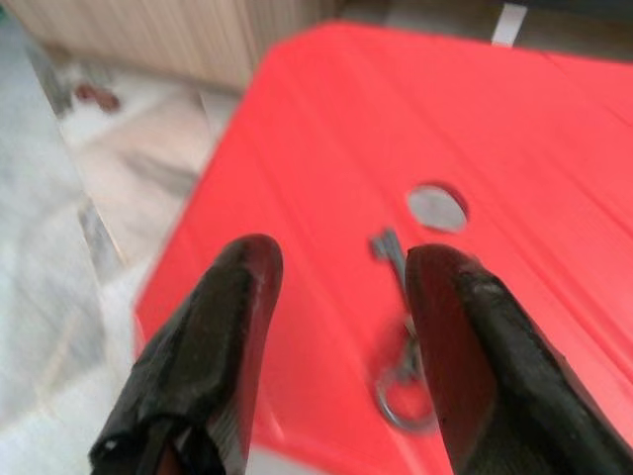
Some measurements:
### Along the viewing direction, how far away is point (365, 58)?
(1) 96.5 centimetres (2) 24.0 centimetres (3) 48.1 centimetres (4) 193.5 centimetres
(2) 24.0 centimetres

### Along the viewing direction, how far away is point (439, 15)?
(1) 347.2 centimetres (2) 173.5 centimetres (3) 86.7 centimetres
(3) 86.7 centimetres

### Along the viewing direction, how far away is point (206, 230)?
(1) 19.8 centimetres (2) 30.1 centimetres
(1) 19.8 centimetres

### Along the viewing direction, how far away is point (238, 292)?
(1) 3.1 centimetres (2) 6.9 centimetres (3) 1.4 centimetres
(2) 6.9 centimetres

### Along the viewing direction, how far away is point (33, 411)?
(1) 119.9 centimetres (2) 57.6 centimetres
(2) 57.6 centimetres

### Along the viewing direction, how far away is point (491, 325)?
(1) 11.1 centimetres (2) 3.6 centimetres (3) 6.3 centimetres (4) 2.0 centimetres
(3) 6.3 centimetres

